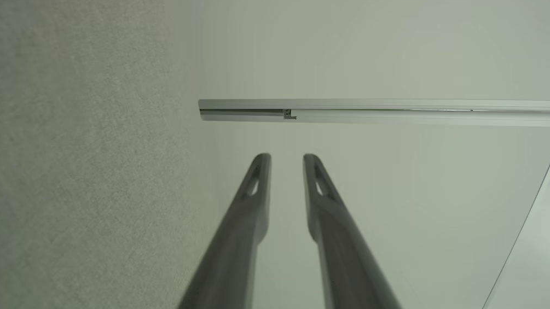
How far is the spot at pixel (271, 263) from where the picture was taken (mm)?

The camera is 993 mm from the spot at pixel (271, 263).

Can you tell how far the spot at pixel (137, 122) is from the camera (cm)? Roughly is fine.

It's about 23 cm away.

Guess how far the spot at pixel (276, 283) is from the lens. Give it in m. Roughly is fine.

Approximately 1.04 m.

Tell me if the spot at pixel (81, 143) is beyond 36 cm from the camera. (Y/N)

N.

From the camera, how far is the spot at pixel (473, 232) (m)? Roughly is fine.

Depth: 0.80 m.

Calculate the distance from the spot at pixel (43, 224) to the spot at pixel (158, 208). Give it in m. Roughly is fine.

Approximately 0.11 m.

